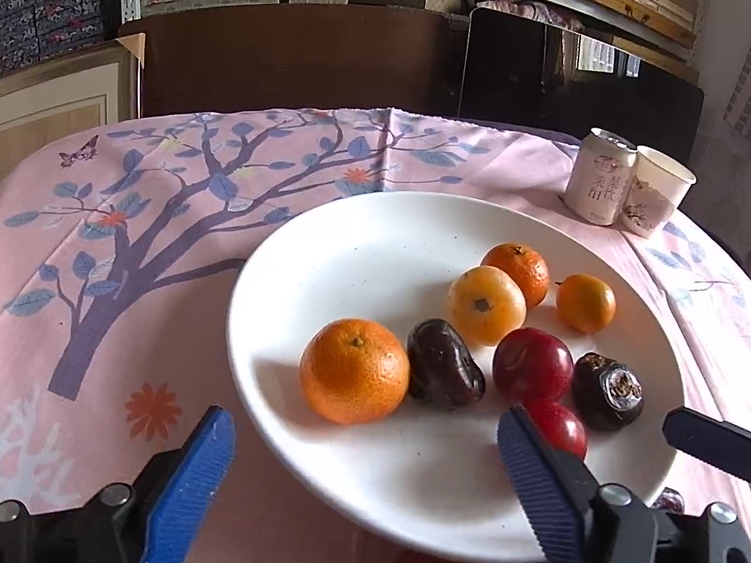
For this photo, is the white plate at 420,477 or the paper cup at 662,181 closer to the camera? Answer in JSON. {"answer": "white plate"}
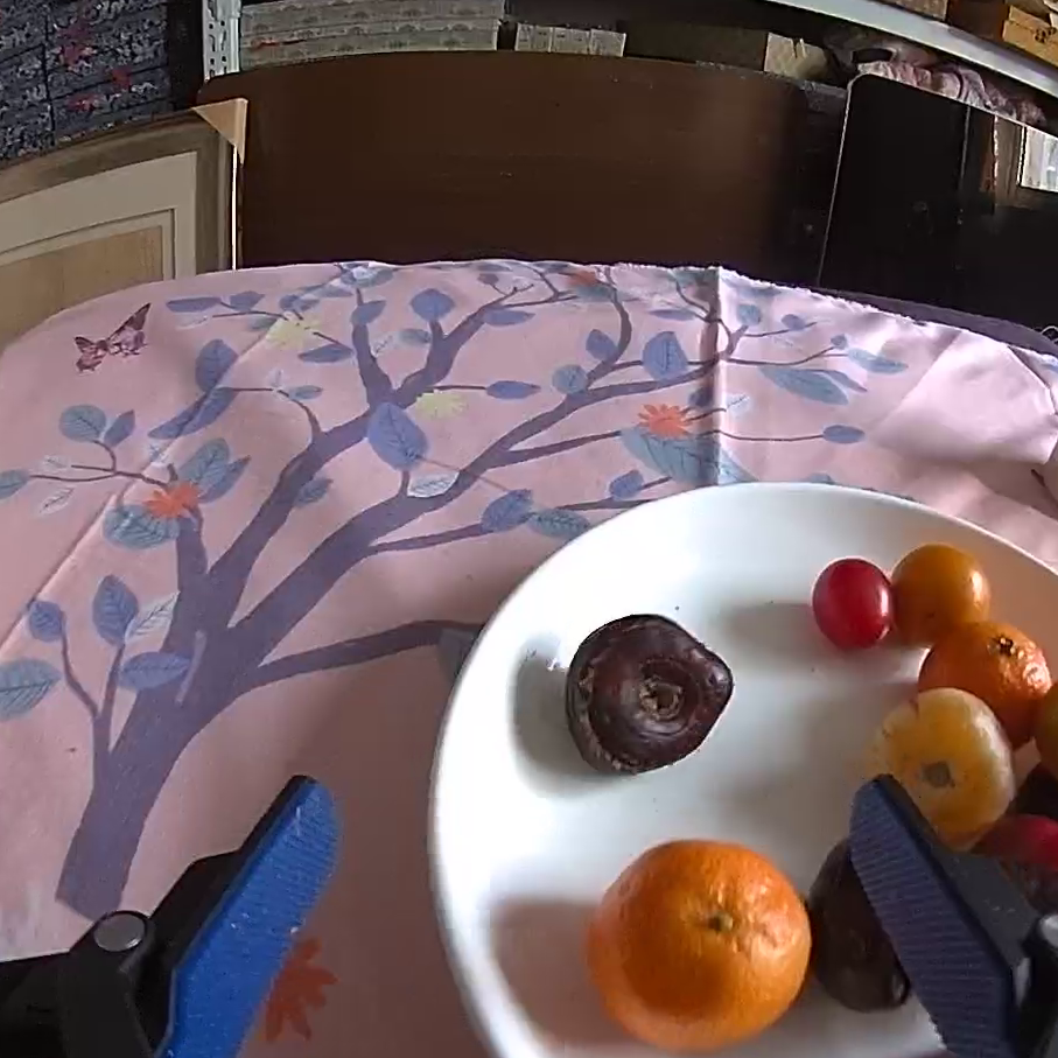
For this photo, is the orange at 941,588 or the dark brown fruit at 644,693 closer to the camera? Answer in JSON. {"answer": "dark brown fruit"}
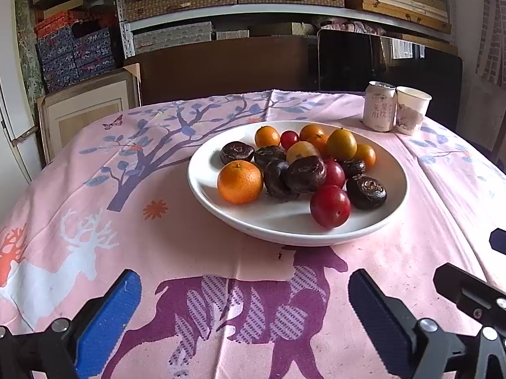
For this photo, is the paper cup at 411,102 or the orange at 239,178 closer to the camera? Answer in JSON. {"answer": "orange"}
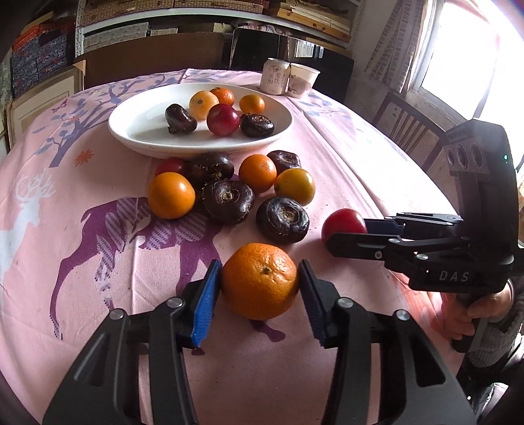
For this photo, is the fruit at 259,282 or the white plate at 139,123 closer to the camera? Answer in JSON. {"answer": "fruit"}
